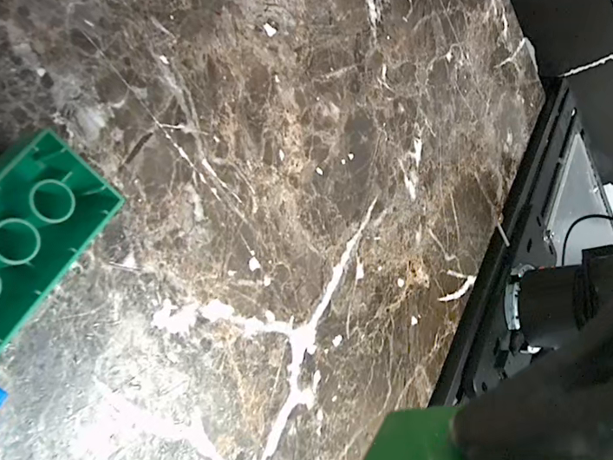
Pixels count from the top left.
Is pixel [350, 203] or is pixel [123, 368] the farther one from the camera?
pixel [350, 203]
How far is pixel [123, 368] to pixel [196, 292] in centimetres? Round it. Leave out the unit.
4
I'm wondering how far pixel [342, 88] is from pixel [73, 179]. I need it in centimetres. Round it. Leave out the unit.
18
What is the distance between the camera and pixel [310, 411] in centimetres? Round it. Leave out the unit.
31
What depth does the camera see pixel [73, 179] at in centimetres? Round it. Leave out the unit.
23
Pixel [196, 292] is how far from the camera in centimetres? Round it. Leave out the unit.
27
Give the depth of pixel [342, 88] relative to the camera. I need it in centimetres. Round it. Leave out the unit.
36
